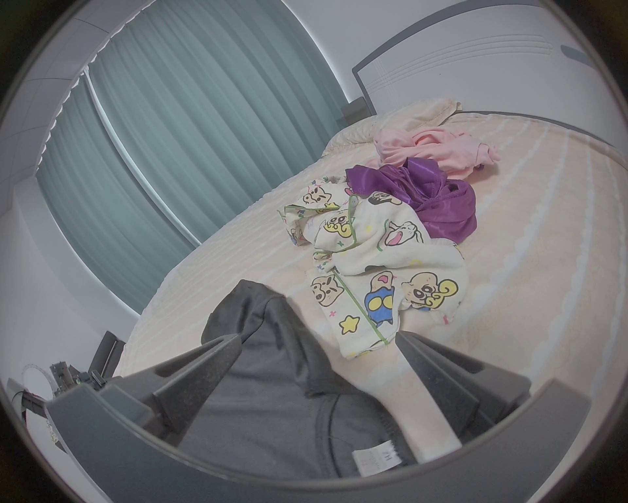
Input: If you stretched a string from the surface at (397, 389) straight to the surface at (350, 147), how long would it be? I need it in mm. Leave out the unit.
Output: 910
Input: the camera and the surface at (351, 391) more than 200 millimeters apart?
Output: No.
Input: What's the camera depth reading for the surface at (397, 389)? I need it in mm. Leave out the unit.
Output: 102
